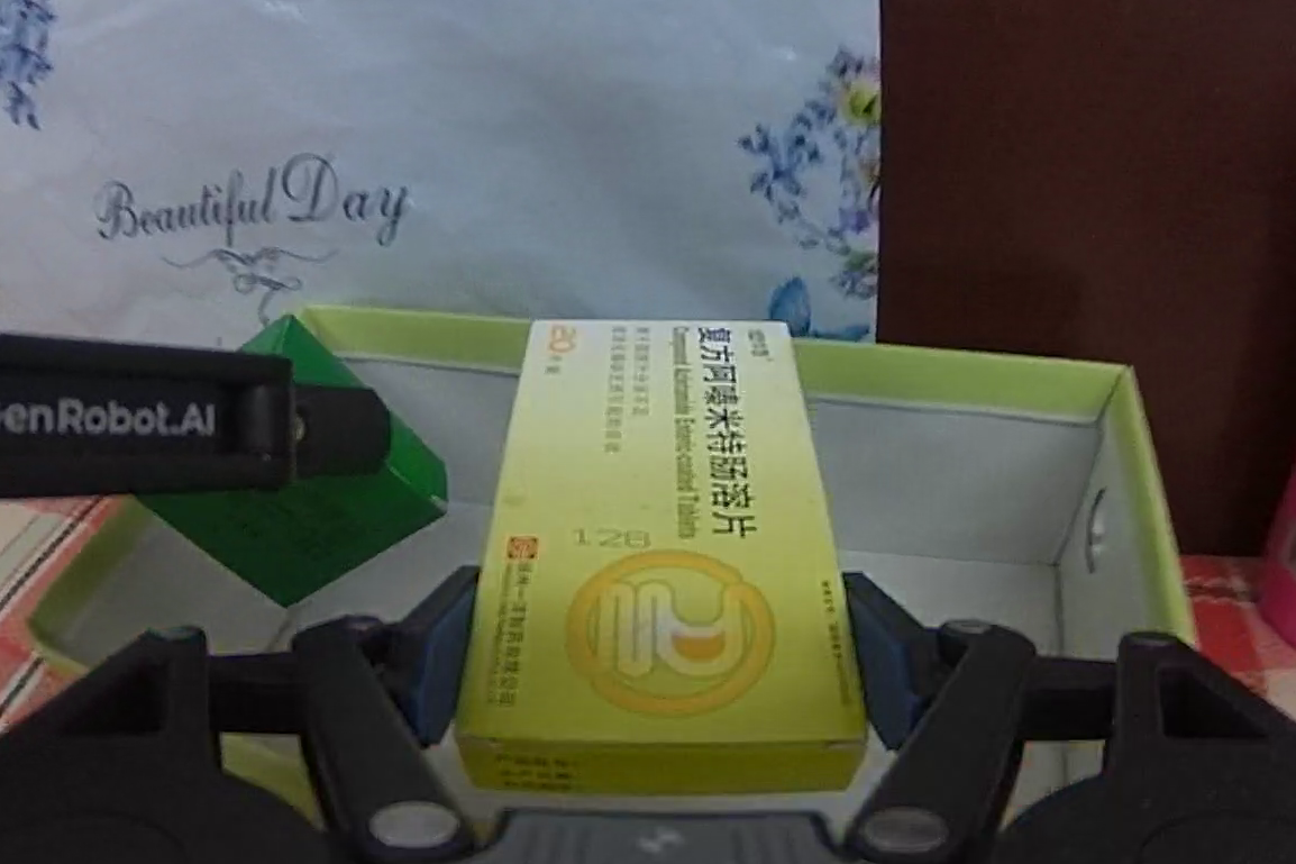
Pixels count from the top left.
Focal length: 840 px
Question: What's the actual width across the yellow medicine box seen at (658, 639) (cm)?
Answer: About 5.8 centimeters, judging by the image.

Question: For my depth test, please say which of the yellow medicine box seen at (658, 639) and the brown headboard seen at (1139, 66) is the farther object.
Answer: The brown headboard is the farther one.

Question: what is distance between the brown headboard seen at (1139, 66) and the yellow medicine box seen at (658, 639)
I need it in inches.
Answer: Around 8.1 inches.

